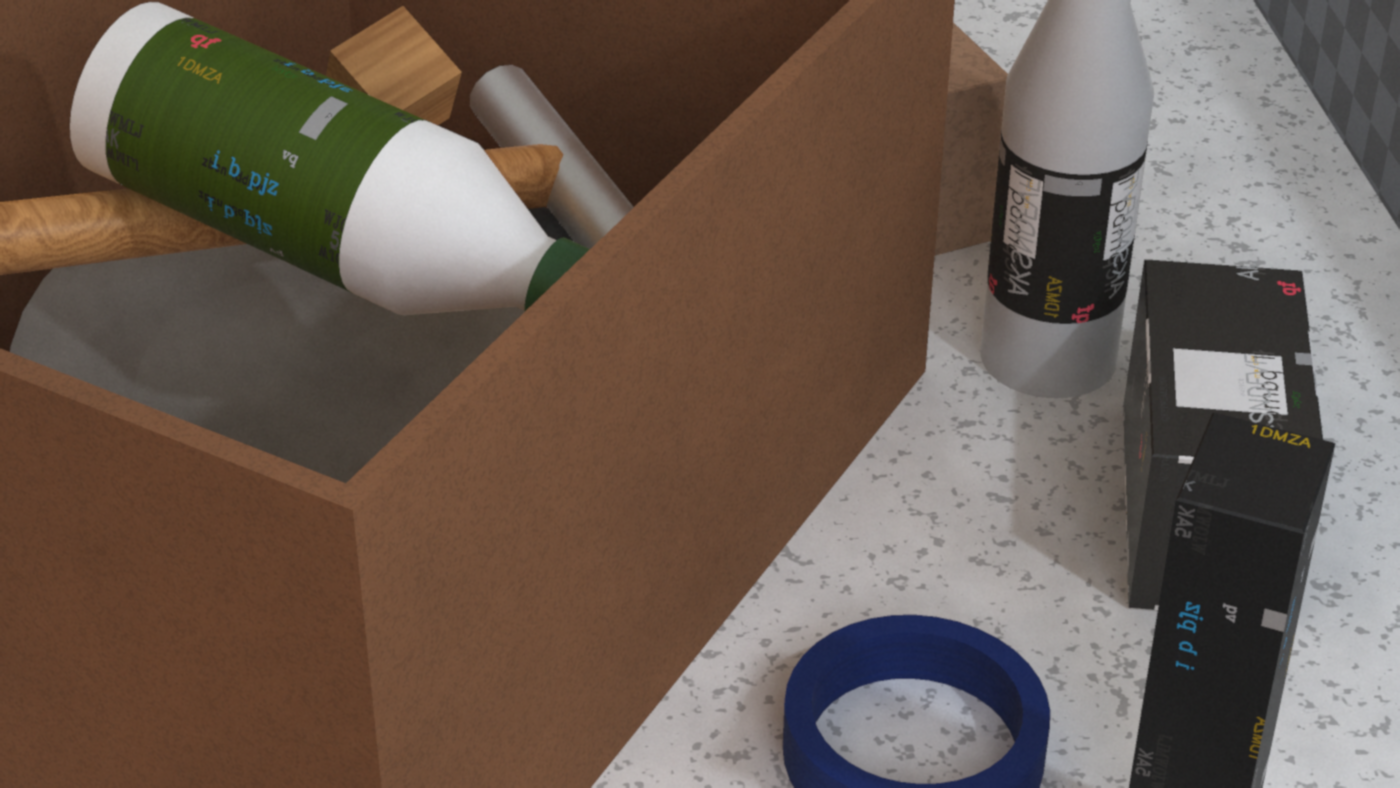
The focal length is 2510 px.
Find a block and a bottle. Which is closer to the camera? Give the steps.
Block: pixel (398, 67), depth ≈ 92.9 cm
Bottle: pixel (307, 169), depth ≈ 83.6 cm
Depths: 83.6 < 92.9
Answer: bottle
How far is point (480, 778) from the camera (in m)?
0.82
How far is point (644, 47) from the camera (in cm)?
106.5
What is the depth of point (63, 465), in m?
0.74
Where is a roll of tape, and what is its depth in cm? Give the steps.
Pixel: (919, 659)
Edges: (784, 700), (1047, 700)
Size in pixels = 1047 - 784 = 263 px
Actual size ≈ 9.5 cm
Depth = focal length · actual size / size in pixels = 2510 · 9.5 / 263 = 90.7 cm
